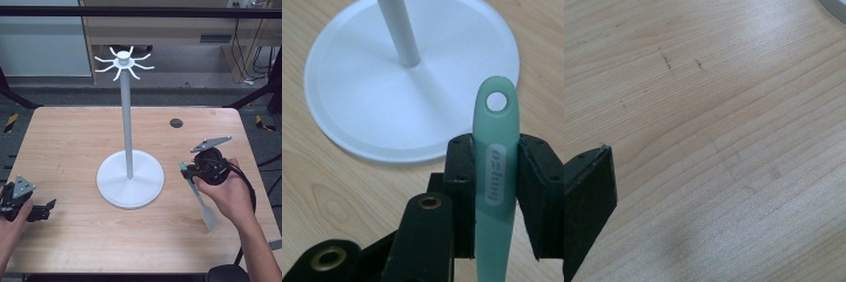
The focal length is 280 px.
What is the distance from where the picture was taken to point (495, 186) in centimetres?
10.4

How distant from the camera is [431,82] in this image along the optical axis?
26.8cm

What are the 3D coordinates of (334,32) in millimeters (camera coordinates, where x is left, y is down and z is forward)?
(89, -112, 309)

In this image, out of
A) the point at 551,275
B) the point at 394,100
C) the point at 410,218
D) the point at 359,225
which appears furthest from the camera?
the point at 394,100

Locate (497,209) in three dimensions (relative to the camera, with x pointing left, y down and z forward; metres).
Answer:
(-0.030, 0.027, 0.110)

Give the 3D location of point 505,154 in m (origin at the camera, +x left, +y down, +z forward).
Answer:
(-0.030, 0.005, 0.098)

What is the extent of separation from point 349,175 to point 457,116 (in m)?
0.107

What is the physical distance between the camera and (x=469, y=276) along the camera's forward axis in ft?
0.684

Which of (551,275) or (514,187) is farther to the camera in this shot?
(551,275)

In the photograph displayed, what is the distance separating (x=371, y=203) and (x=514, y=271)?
0.414 ft

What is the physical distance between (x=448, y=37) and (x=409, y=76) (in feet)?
0.192

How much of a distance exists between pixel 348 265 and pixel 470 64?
0.785 feet

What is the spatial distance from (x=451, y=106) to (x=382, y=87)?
68mm

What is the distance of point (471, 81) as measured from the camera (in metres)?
0.261

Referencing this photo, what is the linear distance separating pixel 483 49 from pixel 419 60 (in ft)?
0.209

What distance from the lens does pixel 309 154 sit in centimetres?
27.2

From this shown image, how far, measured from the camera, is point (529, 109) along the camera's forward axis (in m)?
0.250

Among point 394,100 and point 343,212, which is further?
point 394,100

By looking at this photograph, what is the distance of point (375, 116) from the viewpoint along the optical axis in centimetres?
26.4

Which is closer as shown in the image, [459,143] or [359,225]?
[459,143]

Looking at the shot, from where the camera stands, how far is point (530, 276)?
7.83 inches

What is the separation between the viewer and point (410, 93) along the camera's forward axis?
0.268 m

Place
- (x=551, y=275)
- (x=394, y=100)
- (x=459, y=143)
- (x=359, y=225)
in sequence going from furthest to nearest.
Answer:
(x=394, y=100) → (x=359, y=225) → (x=551, y=275) → (x=459, y=143)
